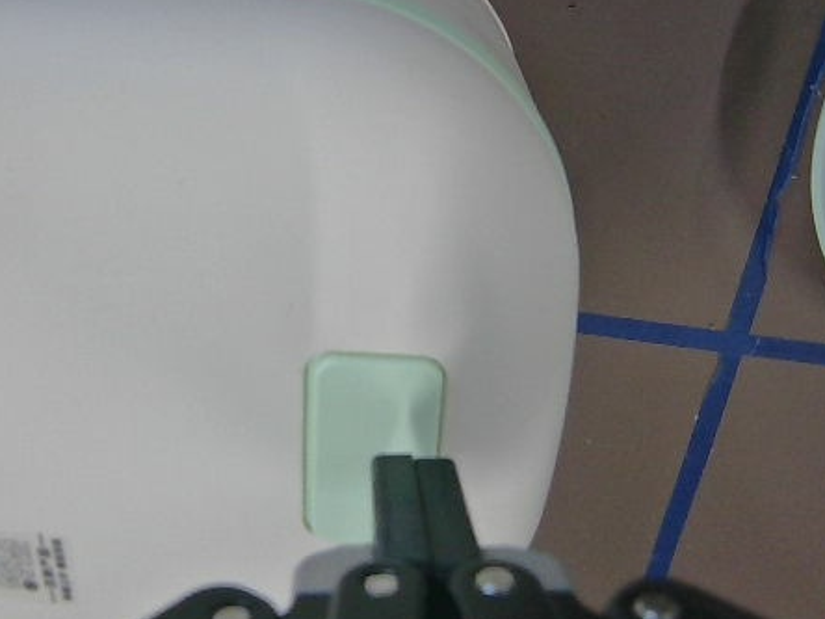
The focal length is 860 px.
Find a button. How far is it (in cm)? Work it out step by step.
Position in the image: (372, 404)
Opposite edges: (305, 447), (437, 447)
Apparent span = 437 - 305 = 132 px
Physical span ≈ 2.5 cm
Depth = focal length · physical span / apparent span = 860 · 2.5 / 132 = 16.3 cm
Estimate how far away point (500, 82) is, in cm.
16.0
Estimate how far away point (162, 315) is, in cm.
15.5
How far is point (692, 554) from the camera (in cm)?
40.0
